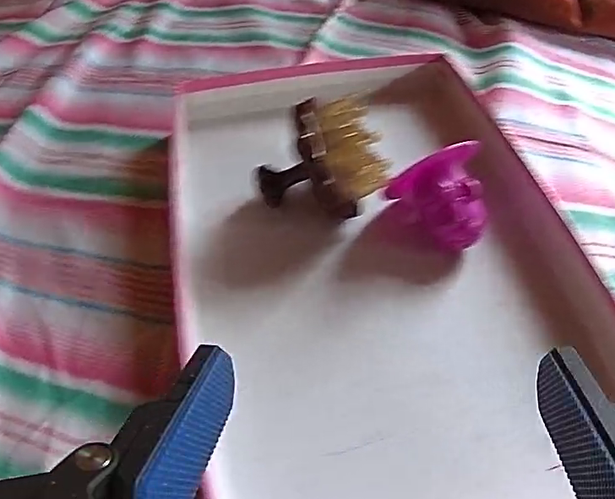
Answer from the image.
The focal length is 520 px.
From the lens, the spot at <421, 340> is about 9 in away.
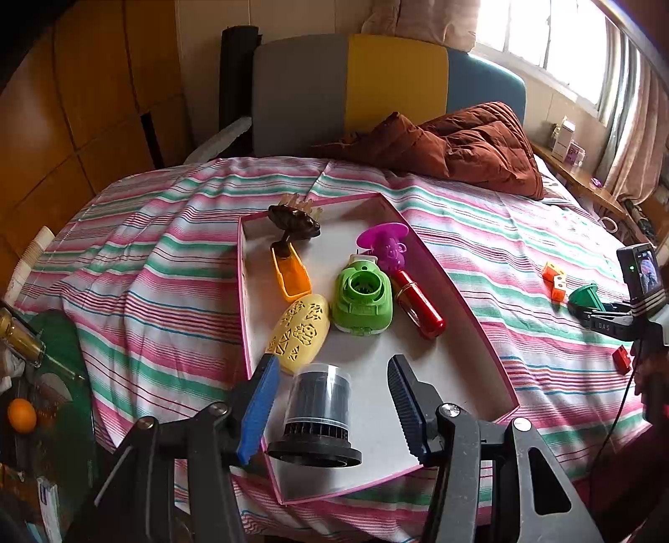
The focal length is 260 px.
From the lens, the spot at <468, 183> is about 16 in away.
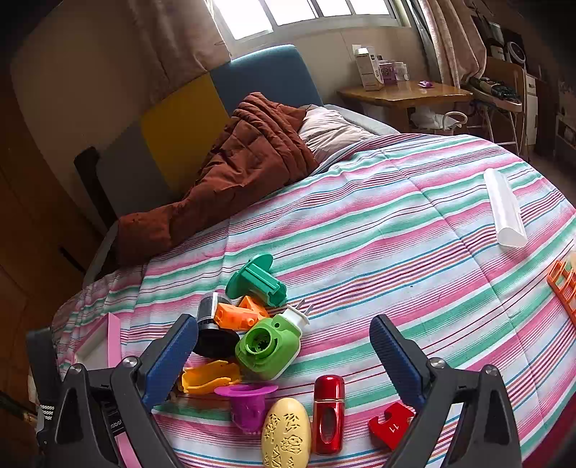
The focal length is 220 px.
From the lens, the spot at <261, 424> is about 6 in away.
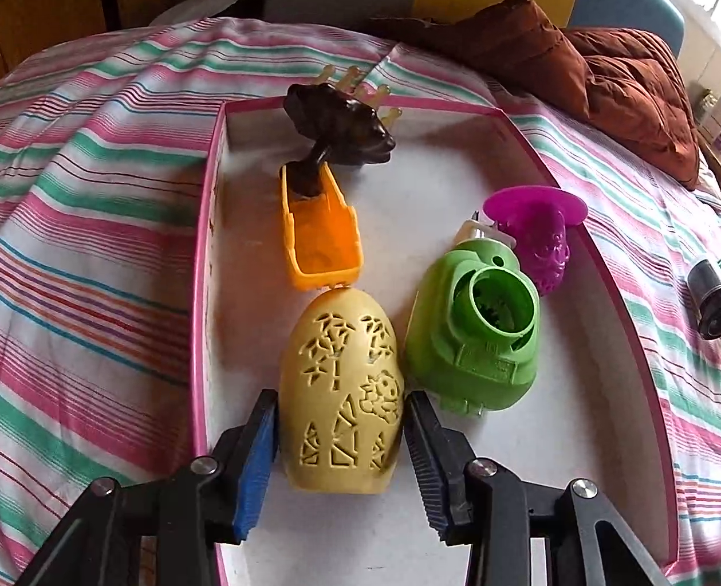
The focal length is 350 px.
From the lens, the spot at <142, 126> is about 8 in away.
